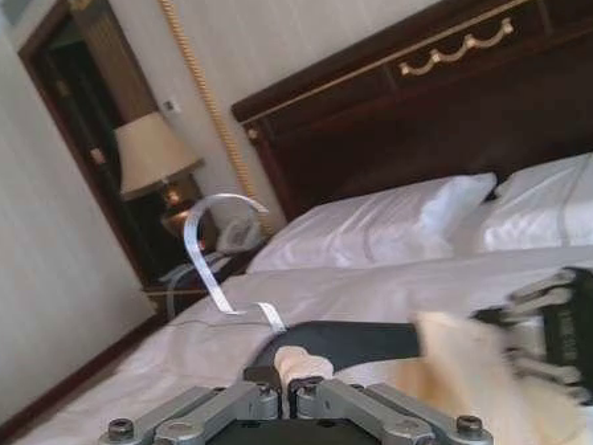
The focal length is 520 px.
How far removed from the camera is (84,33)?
2779mm

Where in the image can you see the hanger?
(354, 337)

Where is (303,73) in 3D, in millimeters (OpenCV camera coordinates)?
(24, -552, 1989)

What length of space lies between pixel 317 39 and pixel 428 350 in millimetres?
1775

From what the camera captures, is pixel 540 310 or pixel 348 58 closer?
pixel 540 310

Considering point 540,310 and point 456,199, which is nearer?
point 540,310

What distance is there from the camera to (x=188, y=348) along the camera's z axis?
141.1cm

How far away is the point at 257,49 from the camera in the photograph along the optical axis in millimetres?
2151

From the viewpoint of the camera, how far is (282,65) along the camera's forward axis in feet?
6.911

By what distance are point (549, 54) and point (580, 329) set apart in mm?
1353

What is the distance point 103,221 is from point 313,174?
206.4 centimetres

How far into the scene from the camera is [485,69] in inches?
63.55

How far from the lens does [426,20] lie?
164.5 cm

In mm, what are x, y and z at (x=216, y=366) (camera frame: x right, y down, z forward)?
(-201, 361, 1279)

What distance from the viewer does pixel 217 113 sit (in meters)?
2.454

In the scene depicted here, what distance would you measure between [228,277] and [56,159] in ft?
6.752

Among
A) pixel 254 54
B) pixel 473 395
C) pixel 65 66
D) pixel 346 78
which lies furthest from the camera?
pixel 65 66

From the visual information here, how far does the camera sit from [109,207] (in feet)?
11.717
